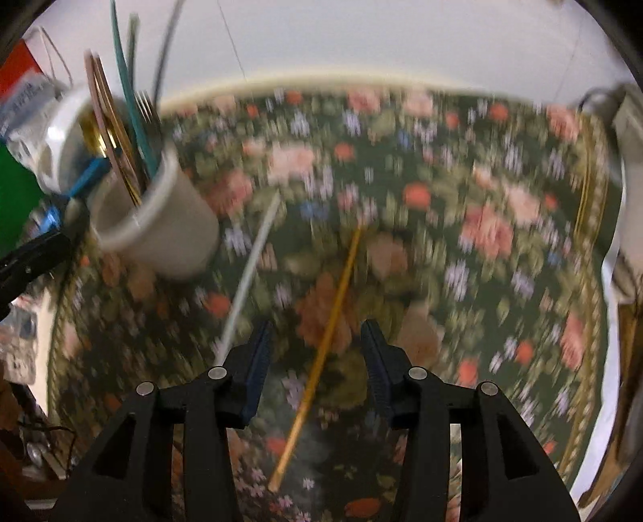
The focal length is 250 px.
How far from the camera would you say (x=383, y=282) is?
0.183 meters

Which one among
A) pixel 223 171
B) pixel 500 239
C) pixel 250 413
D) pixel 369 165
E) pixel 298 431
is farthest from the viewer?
pixel 223 171

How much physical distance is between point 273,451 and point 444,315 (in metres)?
0.162

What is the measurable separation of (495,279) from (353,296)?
12.1cm

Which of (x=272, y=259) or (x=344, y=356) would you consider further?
(x=272, y=259)

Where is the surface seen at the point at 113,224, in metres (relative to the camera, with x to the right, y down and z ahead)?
(-0.172, -0.035, 0.159)

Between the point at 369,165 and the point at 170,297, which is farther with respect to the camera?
the point at 369,165

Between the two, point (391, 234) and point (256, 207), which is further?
point (256, 207)

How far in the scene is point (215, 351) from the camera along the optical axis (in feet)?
0.588

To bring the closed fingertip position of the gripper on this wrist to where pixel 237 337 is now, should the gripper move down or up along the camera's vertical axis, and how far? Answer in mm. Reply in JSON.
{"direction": "down", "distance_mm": 19}

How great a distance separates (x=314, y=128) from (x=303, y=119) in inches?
0.98

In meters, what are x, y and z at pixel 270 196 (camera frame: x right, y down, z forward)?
(-0.041, -0.065, 0.226)

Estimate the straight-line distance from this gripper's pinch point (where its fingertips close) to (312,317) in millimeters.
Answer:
52

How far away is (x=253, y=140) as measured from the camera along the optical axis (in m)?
0.263

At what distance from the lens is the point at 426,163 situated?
0.220m

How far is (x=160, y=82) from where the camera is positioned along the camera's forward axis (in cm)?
24.9

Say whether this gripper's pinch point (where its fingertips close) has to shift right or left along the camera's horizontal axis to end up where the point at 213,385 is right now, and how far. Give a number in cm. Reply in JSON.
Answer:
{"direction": "left", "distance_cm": 3.3}

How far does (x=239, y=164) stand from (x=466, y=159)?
0.252 metres

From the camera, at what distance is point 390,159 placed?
0.226 metres

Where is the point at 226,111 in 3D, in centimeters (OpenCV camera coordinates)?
(-12.7, -22.3, 29.4)

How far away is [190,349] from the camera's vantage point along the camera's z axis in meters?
0.183

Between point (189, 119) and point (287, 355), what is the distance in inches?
14.70

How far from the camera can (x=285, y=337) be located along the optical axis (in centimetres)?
17.8

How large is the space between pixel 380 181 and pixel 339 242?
0.075 m

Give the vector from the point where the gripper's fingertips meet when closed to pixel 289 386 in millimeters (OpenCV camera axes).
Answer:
(-19, 51, 35)

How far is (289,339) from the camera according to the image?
6.98 inches

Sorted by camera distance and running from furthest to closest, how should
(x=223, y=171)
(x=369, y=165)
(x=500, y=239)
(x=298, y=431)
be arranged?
(x=223, y=171)
(x=369, y=165)
(x=500, y=239)
(x=298, y=431)
